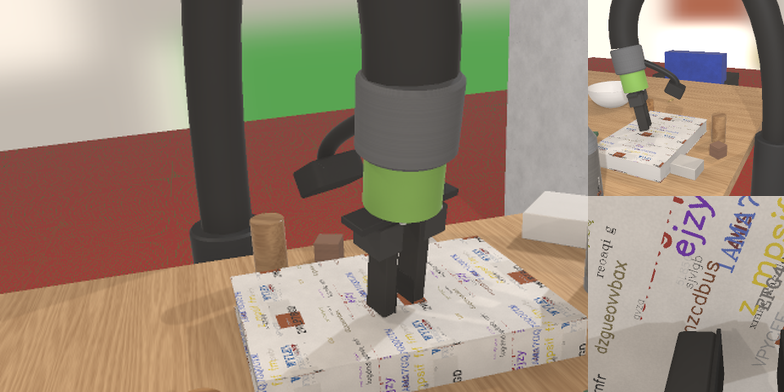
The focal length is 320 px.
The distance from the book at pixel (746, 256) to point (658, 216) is twenty-six millimetres.
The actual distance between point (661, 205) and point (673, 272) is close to nineteen millimetres.
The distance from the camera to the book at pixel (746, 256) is eighty-nine millimetres.
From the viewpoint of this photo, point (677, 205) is eighty-five millimetres away.
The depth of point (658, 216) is eighty-seven millimetres.
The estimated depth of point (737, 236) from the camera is eighty-seven millimetres.
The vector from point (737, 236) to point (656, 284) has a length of twenty-eight millimetres.
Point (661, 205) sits eighty-six millimetres from the camera.
